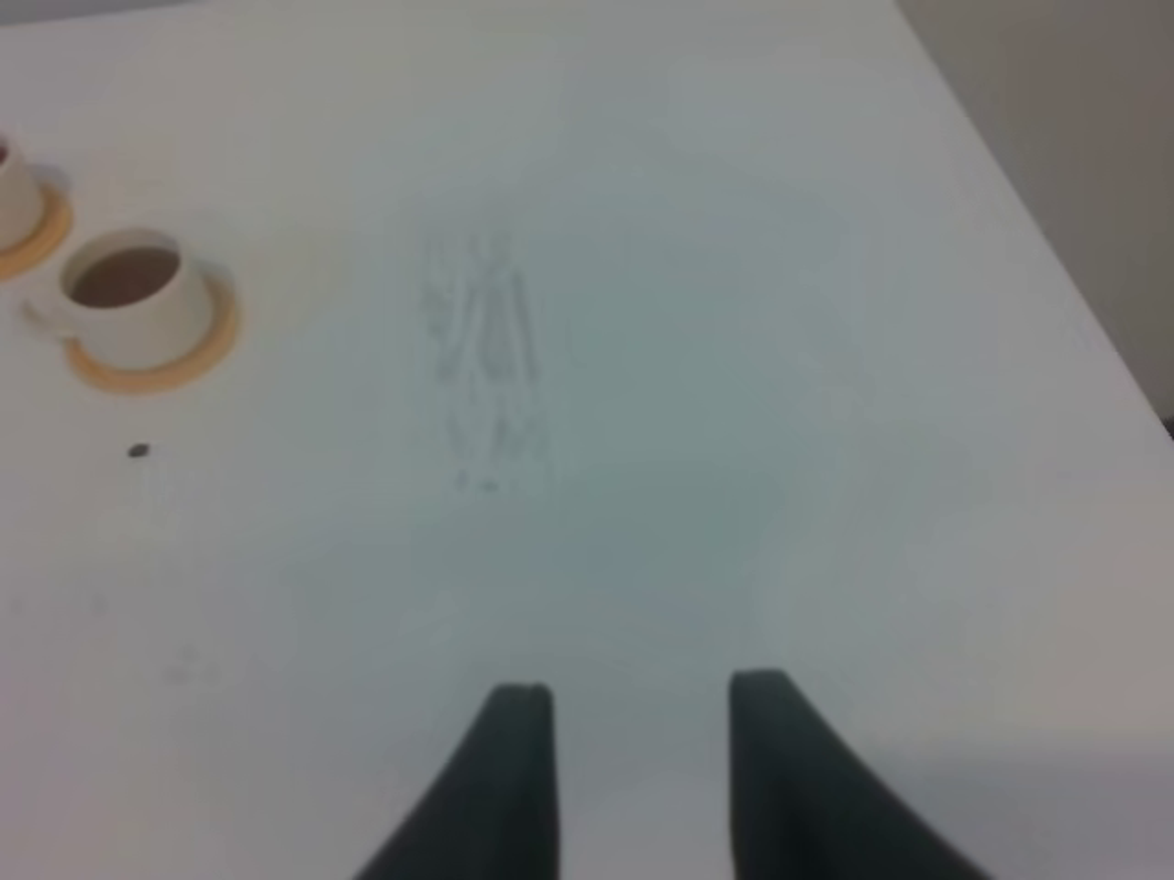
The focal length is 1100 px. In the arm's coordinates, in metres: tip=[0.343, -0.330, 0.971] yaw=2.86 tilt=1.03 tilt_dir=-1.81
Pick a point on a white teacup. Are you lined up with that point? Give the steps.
White teacup: at (132, 297)
Going straight down, the gripper lands: below the picture
Offset right in the picture ≈ -0.212 m
Offset up in the picture ≈ 0.288 m
Picture right, in the arm's axes = (cos(yaw), sin(yaw)) = (cos(2.86), sin(2.86)) = (-0.961, 0.278)
Picture up, in the arm's axes = (-sin(yaw), cos(yaw)) = (-0.278, -0.961)
Move = offset right · picture right + offset up · picture up = -0.212 · (-0.961, 0.278) + 0.288 · (-0.278, -0.961) = (0.124, -0.336) m
New position = tip + move = (0.343, -0.330) + (0.124, -0.336) = (0.467, -0.666) m
Length of the move = √(0.124² + (-0.336)²) = 0.358 m
Lined up (within 0.02 m)? 0.358 ≥ 0.02, so no
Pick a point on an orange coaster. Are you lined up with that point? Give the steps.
Orange coaster: at (217, 343)
Going straight down, the gripper lands: below the picture
Offset right in the picture ≈ -0.179 m
Offset up in the picture ≈ 0.275 m
Picture right, in the arm's axes = (cos(yaw), sin(yaw)) = (cos(2.86), sin(2.86)) = (-0.961, 0.278)
Picture up, in the arm's axes = (-sin(yaw), cos(yaw)) = (-0.278, -0.961)
Move = offset right · picture right + offset up · picture up = -0.179 · (-0.961, 0.278) + 0.275 · (-0.278, -0.961) = (0.096, -0.314) m
New position = tip + move = (0.343, -0.330) + (0.096, -0.314) = (0.439, -0.644) m
Length of the move = √(0.096² + (-0.314)²) = 0.328 m
Lined up (within 0.02 m)? 0.328 ≥ 0.02, so no
